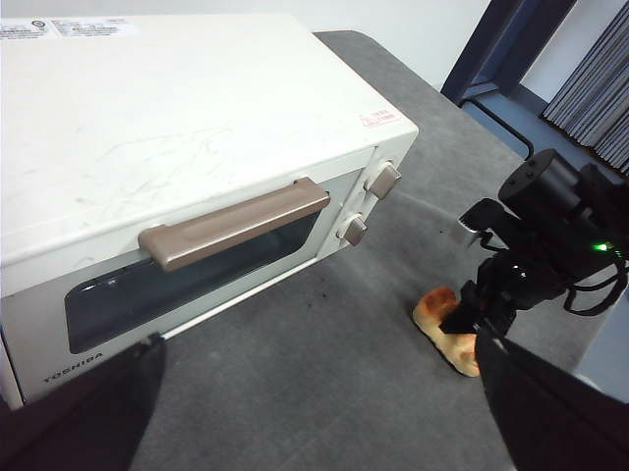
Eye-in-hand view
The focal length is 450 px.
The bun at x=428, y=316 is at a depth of 52 cm.
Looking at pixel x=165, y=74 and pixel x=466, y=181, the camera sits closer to pixel x=165, y=74.
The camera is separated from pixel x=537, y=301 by 44 cm.
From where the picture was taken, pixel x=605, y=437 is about 7 cm away.
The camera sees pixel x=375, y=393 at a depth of 46 cm.
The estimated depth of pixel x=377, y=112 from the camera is 41 cm.
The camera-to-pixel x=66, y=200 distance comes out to 24 cm.
